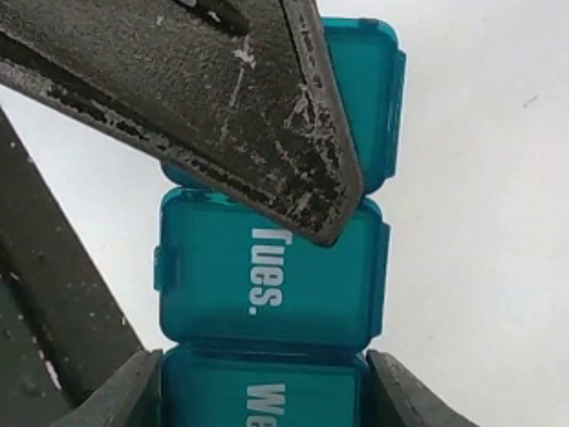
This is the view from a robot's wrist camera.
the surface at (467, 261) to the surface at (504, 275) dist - 0.02 m
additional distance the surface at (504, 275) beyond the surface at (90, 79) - 0.24 m
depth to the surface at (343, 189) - 0.12 m
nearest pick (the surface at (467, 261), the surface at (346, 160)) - the surface at (346, 160)
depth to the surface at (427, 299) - 0.35 m
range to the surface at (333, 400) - 0.13 m
